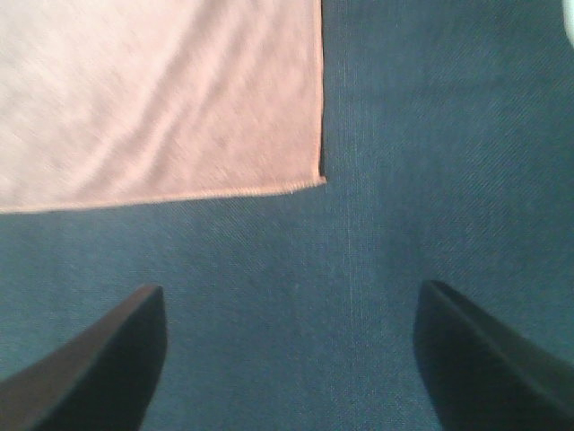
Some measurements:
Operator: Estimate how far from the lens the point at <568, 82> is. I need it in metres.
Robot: Its depth is about 0.248 meters.
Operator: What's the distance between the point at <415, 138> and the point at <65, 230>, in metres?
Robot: Best guess: 0.257 meters.
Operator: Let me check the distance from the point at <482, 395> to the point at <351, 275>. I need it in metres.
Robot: Approximately 0.194 meters.
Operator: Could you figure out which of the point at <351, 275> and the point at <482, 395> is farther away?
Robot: The point at <351, 275> sits farther back.
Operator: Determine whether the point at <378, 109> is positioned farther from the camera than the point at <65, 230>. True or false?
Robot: false
